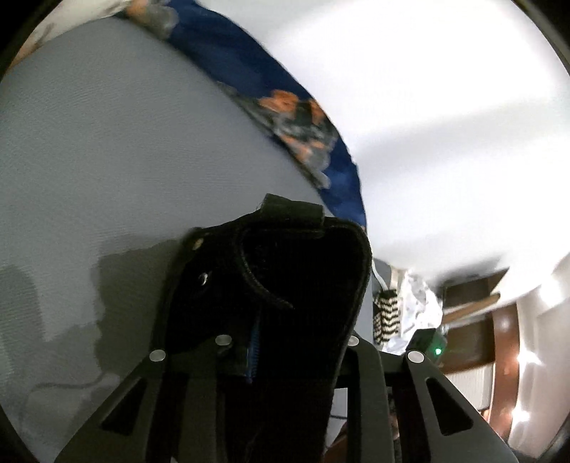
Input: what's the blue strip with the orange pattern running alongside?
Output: the edge of the grey surface
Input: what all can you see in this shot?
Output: A dark bunched-up item, a grey surface, a patterned blue strip, a pale area beyond it, and some clutter off to the right.
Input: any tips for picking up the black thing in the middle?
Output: It looks soft, so pinch a raised fold gently and lift slowly so it doesn't snag.
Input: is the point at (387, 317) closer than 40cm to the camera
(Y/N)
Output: N.
